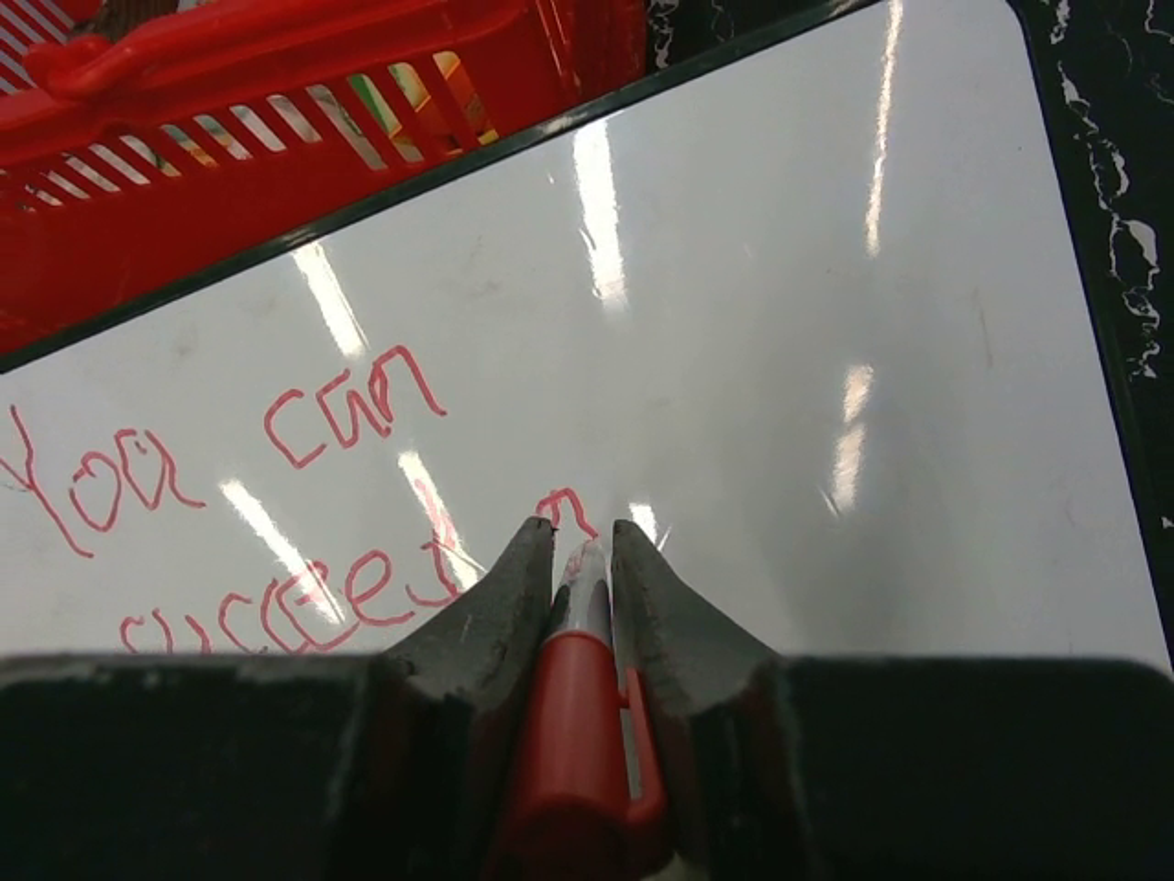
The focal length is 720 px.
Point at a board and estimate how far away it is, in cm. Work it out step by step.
Position in the image: (764, 316)
Edge pixels: (130, 321), (1093, 334)
Size in pixels = √((1093 − 130)² + (334 − 321)²) = 963 px
True size ≈ 29.1 cm
Distance from the camera = focal length × true size / size in pixels = 720 × 29.1 / 963 = 21.8 cm
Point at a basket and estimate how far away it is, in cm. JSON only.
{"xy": [169, 147], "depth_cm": 25.3}
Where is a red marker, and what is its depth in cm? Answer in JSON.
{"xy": [573, 821], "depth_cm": 6.6}
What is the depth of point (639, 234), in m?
0.205
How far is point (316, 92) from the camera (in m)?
0.236
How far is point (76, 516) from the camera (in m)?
0.254
